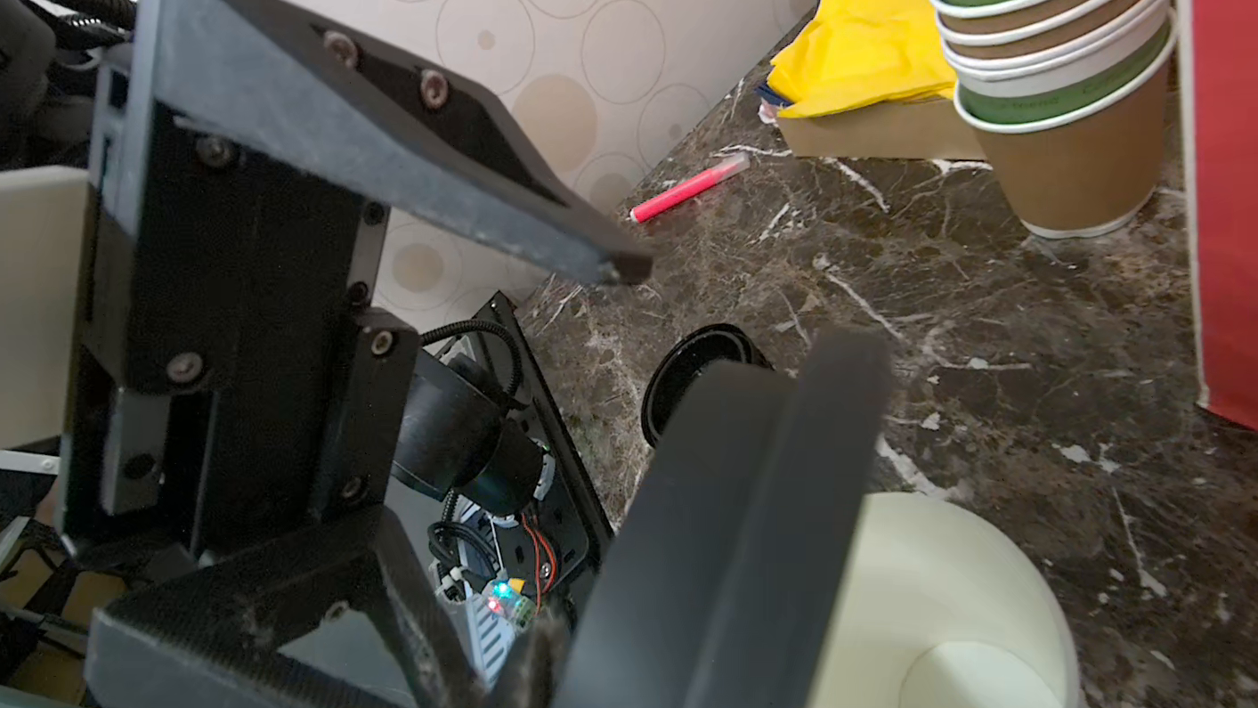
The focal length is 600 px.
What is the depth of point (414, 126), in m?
0.093
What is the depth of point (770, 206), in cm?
51.6
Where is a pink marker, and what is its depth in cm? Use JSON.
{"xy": [734, 162], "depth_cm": 57.2}
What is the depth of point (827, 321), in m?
0.407
